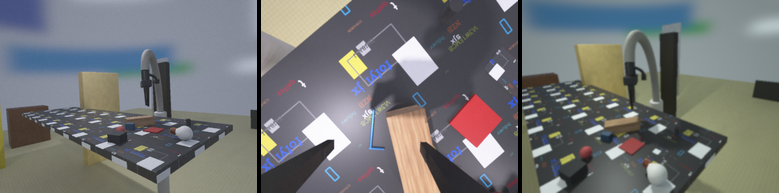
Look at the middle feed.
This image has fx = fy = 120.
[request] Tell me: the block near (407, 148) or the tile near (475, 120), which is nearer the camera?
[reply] the block
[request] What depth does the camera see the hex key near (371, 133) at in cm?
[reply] 21.6 cm
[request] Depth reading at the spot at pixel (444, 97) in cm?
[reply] 22.4 cm
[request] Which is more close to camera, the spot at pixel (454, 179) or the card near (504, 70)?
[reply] the spot at pixel (454, 179)
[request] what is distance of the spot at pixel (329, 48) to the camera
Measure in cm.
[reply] 20.9 cm
